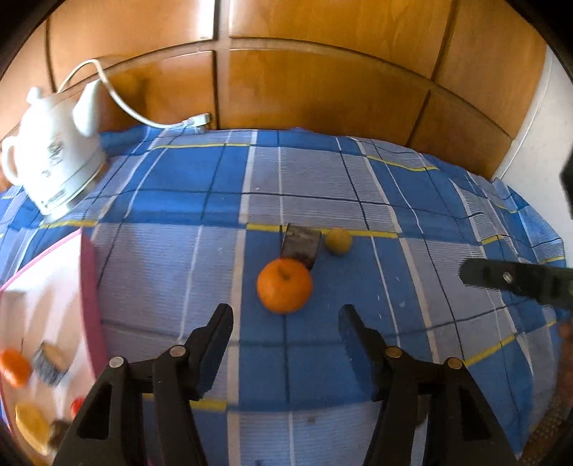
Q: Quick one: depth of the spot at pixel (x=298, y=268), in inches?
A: 6 in
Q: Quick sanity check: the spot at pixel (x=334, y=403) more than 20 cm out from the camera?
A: no
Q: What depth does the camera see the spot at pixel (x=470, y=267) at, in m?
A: 0.11 m
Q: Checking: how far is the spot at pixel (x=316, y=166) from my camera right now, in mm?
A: 279 mm
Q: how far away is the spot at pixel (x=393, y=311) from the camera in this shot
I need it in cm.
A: 17 cm
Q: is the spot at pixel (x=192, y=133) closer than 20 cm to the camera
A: no
